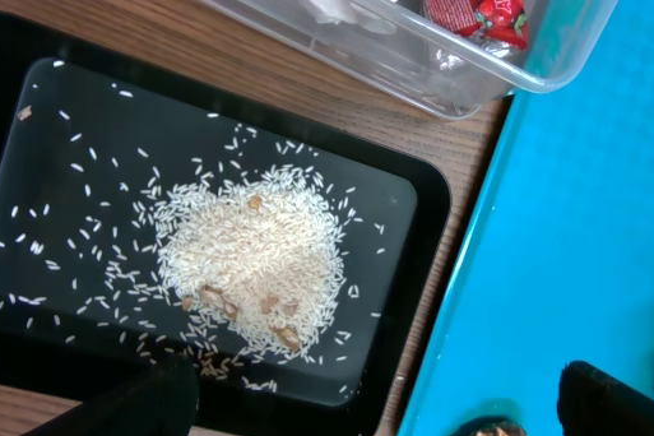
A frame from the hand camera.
Prompt: How far must the fingertips go to be at the black tray at 47,115?
[1] 7.2 inches [2] 10.4 inches [3] 4.9 inches
Response: [2] 10.4 inches

